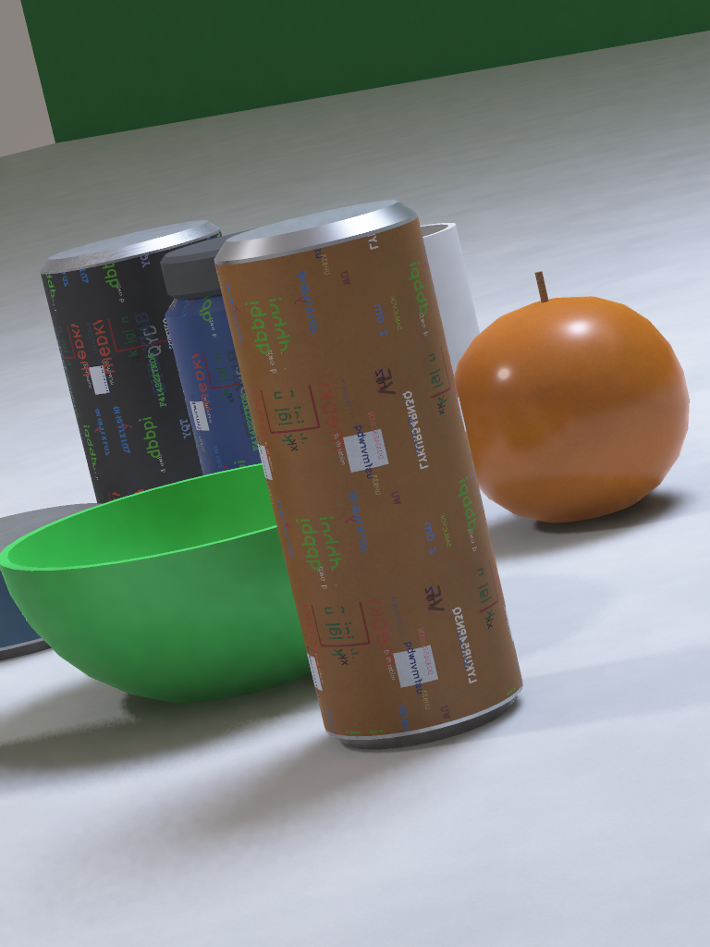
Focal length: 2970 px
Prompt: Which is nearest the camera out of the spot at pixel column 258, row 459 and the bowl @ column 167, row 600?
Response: That would be the bowl @ column 167, row 600.

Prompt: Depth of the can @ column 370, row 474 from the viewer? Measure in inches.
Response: 29in from the camera.

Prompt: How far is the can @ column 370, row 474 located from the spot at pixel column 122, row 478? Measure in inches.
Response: It comes to 18in.

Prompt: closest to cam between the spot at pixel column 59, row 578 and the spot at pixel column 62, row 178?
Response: Should be the spot at pixel column 59, row 578.

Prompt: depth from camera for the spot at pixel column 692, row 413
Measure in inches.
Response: Estimated at 45in.

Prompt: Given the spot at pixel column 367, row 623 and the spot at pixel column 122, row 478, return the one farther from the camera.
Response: The spot at pixel column 122, row 478 sits farther back.

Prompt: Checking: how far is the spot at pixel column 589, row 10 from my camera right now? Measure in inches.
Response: Roughly 178in.

